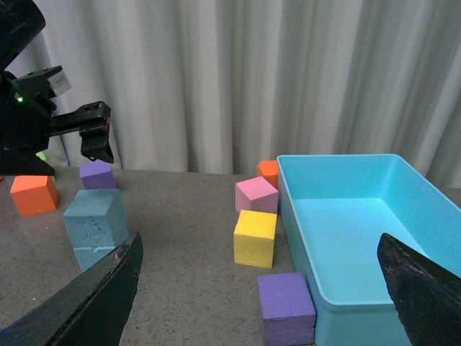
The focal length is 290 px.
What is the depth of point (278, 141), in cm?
67.7
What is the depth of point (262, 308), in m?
0.32
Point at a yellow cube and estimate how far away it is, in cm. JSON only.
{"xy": [255, 228], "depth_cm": 42.6}
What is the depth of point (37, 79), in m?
0.29
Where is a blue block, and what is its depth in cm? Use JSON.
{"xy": [95, 216], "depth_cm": 37.1}
